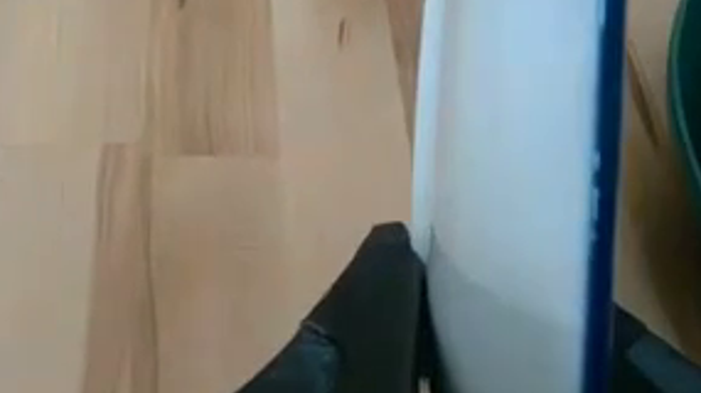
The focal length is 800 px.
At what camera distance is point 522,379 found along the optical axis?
0.069 metres

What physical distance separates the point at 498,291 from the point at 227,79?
213 mm

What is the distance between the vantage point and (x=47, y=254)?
233 millimetres

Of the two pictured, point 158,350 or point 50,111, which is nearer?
point 158,350

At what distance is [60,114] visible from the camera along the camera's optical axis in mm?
257

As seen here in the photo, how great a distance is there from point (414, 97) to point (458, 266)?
205mm

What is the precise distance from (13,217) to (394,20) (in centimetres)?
14.7

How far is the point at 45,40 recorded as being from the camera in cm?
27.0

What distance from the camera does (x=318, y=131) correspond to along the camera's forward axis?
265mm

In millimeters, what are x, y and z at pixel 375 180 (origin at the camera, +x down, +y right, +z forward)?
(-6, 8, 258)

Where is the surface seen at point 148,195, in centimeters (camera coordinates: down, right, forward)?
(-0.1, -6.1, 24.6)

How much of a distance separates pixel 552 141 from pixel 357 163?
19.6 cm

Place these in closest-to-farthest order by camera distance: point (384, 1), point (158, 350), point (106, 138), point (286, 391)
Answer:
point (286, 391), point (158, 350), point (106, 138), point (384, 1)

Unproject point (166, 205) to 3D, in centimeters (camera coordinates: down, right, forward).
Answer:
(0.2, -5.6, 24.5)

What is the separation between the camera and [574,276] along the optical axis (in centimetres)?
6.3

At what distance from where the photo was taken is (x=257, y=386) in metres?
0.065

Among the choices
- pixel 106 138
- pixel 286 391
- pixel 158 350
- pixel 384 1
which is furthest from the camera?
pixel 384 1

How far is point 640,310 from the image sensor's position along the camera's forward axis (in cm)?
24.6

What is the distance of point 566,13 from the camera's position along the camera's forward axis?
0.064 m

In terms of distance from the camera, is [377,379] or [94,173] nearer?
[377,379]

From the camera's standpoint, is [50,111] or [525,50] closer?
[525,50]

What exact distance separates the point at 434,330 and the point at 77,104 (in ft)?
0.680
